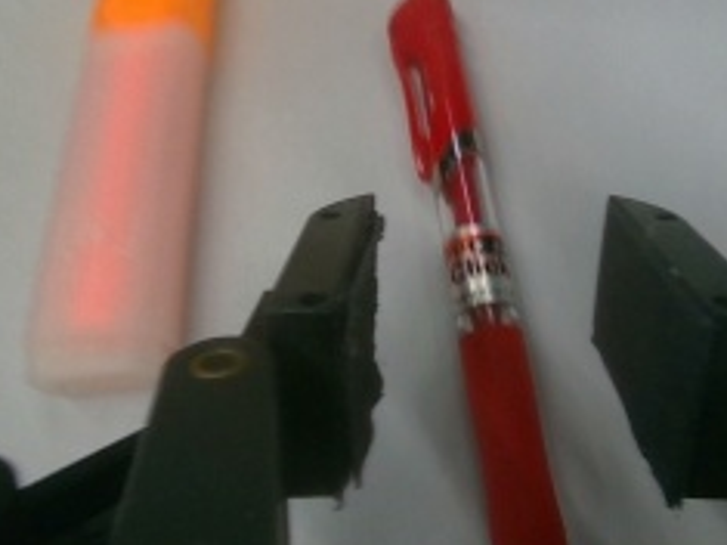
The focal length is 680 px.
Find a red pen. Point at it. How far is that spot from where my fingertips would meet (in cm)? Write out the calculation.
Where the fingertips would meet: at (475, 255), depth ≈ 11.2 cm
Red pen: at (527, 531), depth ≈ 10.2 cm
Forward = object depth - fingertip depth = 10.2 - 11.2 = -1.0 cm
Right of the fingertips ≈ 0.7 cm
Down from the fingertips ≈ 4.2 cm
Total distance = √(forward² + right² + down²) = √((-1.0)² + 0.7² + 4.2²) = 4.4 cm
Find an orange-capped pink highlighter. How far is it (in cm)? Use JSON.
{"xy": [106, 332], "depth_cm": 11.8}
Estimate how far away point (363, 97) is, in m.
0.16
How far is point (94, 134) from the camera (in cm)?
13.8
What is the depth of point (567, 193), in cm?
14.0
